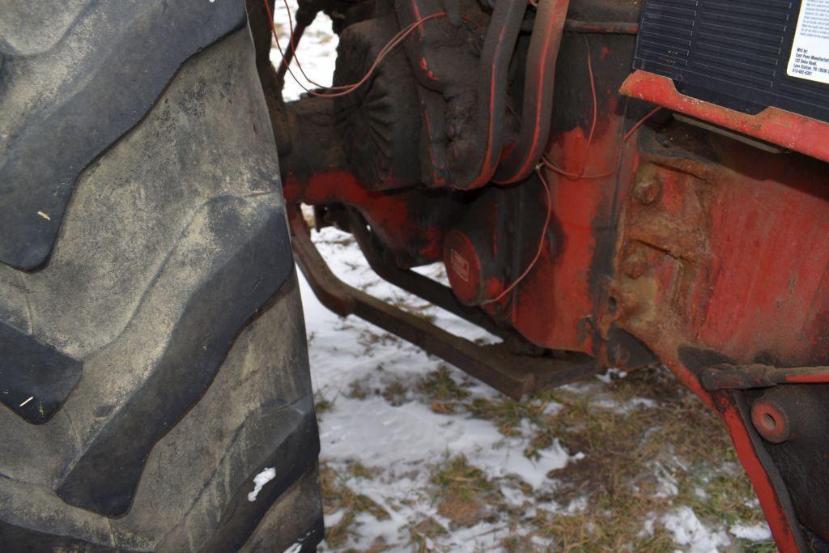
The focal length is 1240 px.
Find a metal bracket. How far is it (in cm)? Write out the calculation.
Position in the image: (435, 338)
Edge pixels: (294, 250), (587, 377)
Apparent size = √((587 − 294)² + (377 − 250)²) = 319 px
Physical size ≈ 60.3 cm
Depth = focal length × physical size ÷ apparent size = 1240 × 60.3 ÷ 319 = 234.4 cm
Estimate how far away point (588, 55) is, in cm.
173.3
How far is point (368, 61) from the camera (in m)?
1.88
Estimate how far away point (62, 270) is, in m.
1.45
